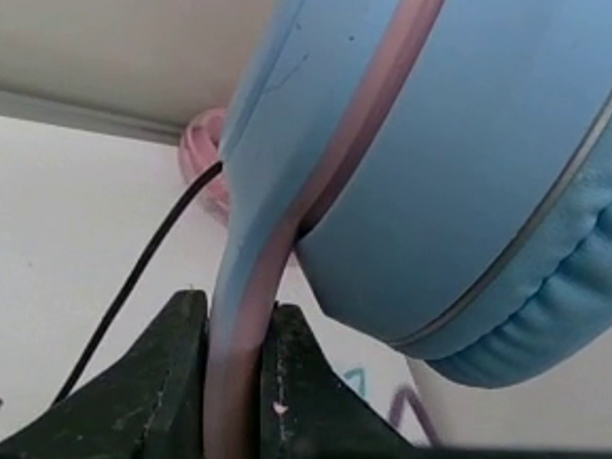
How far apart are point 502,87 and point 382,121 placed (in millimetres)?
14

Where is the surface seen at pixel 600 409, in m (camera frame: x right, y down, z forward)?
(0.308, 0.189, 0.883)

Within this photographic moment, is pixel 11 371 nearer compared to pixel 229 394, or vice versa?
pixel 229 394

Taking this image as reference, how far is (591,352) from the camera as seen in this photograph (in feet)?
2.947

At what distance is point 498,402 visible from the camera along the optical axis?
38.43 inches

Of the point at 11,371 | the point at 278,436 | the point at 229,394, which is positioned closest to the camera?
the point at 278,436

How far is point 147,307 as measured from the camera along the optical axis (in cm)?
84.0

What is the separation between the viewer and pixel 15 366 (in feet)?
2.329

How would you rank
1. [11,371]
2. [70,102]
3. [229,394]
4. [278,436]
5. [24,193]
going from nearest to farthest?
[278,436] < [229,394] < [11,371] < [24,193] < [70,102]

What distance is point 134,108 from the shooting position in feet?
3.213

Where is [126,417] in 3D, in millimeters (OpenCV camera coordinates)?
(-20, 21, 90)

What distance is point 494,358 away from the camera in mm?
112

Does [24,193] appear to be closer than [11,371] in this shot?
No

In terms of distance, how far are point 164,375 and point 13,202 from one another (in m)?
0.749

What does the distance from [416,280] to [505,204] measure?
0.016 m

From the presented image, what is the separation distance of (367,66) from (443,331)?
0.121 feet

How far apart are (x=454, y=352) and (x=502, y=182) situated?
31mm

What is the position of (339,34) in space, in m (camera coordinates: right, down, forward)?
(0.004, -0.023, 0.097)

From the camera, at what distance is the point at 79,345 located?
2.500ft

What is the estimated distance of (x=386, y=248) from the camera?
103mm

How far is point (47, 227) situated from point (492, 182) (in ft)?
2.533

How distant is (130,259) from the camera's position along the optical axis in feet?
2.823

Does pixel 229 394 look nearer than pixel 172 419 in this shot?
No
